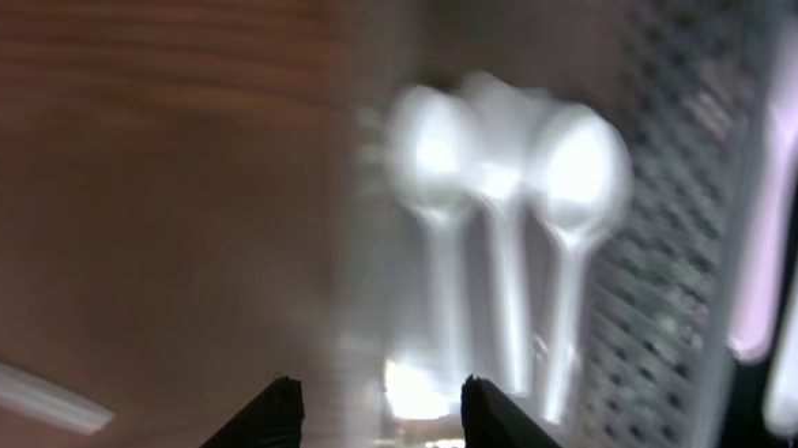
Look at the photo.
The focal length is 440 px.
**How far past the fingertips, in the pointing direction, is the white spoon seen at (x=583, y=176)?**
approx. 14.7 cm

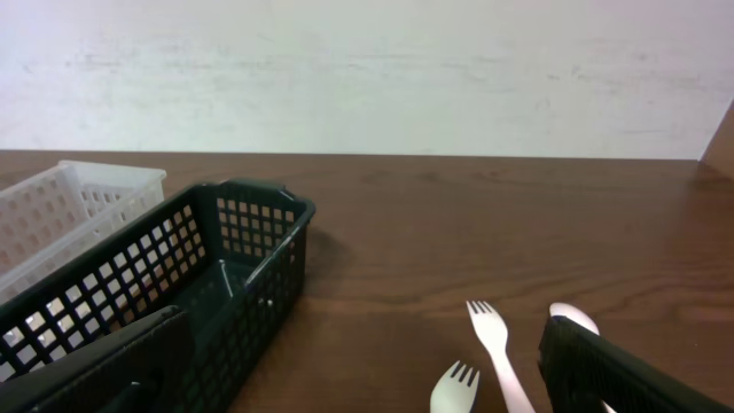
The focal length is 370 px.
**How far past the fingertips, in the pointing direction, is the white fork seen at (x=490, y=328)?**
approx. 16.4 cm

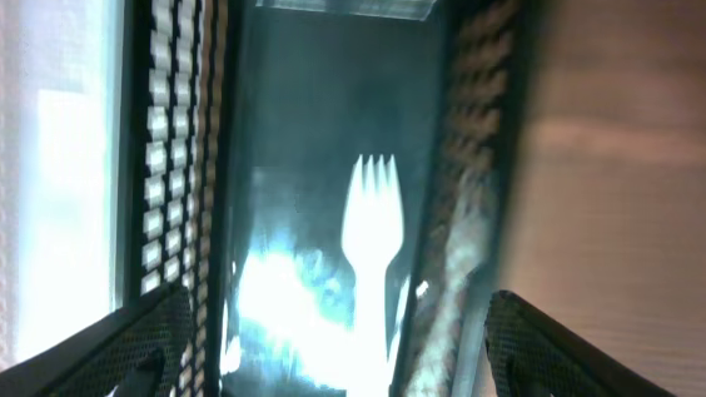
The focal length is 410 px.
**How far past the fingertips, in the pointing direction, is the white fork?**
approx. 11.4 cm

